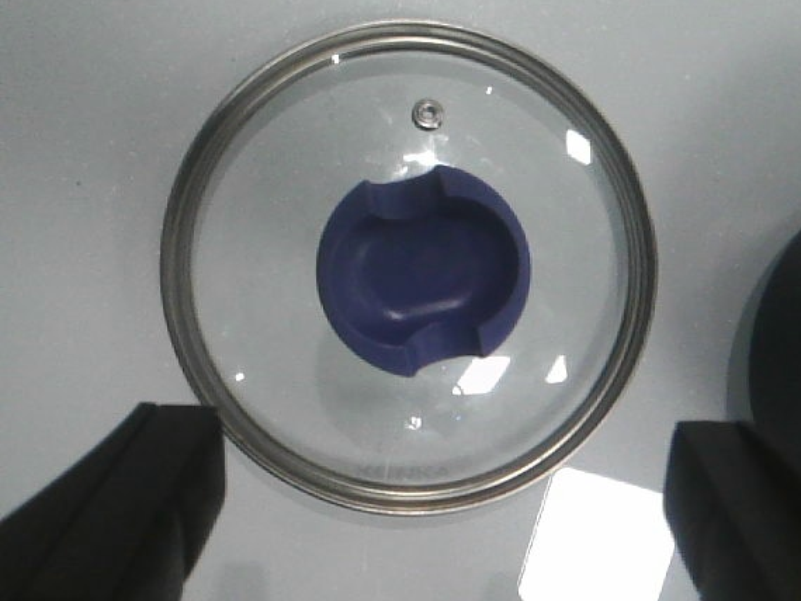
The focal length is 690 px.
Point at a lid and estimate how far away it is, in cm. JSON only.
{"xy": [411, 250], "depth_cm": 20.7}
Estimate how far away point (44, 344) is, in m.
0.239
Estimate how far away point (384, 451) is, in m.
0.254
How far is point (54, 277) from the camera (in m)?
0.238
